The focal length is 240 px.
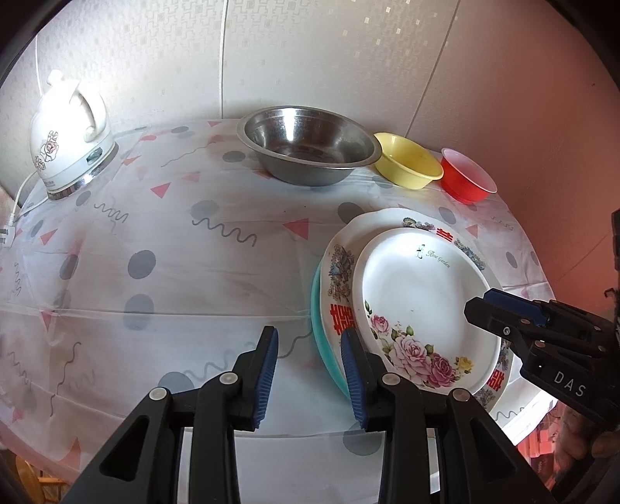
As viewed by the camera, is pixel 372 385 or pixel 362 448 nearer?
pixel 372 385

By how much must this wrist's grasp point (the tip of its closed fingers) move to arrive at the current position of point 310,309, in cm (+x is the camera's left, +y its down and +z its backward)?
(-0.2, -0.4, -5.4)

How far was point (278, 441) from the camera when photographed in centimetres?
12.7

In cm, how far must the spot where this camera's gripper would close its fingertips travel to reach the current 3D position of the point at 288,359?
4.4

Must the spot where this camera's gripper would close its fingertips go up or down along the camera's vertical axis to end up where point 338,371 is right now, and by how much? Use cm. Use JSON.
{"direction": "down", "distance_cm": 2.7}

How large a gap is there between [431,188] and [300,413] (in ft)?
1.167

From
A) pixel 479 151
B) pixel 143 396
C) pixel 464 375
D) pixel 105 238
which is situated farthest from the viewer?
pixel 479 151

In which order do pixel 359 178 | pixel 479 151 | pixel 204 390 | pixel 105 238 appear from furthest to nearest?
pixel 479 151 → pixel 359 178 → pixel 105 238 → pixel 204 390

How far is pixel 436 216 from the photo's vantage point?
0.919 ft

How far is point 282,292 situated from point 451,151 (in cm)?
38.0

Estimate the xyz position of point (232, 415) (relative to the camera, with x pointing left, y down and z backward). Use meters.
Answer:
(0.024, 0.046, -0.063)

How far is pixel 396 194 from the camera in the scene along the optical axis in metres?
0.289

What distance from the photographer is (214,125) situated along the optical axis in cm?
32.6

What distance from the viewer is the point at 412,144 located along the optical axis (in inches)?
12.58

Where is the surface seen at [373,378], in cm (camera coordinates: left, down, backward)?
(-2.4, 3.9, -7.7)

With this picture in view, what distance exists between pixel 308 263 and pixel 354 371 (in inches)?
5.19

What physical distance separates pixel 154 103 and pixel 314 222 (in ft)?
1.234

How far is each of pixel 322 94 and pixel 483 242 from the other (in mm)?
371

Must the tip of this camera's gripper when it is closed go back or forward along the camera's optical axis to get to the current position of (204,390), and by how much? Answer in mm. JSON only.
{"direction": "back", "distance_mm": 62}

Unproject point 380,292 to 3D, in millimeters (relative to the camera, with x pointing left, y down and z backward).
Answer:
(-58, 17, -187)

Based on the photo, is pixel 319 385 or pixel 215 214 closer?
pixel 319 385

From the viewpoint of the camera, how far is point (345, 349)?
4.15 inches

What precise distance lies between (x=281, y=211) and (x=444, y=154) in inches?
11.26

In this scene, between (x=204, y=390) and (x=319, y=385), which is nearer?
(x=204, y=390)

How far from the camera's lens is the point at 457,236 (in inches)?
8.53

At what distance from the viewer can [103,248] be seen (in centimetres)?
17.6

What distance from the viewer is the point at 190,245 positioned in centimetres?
19.7
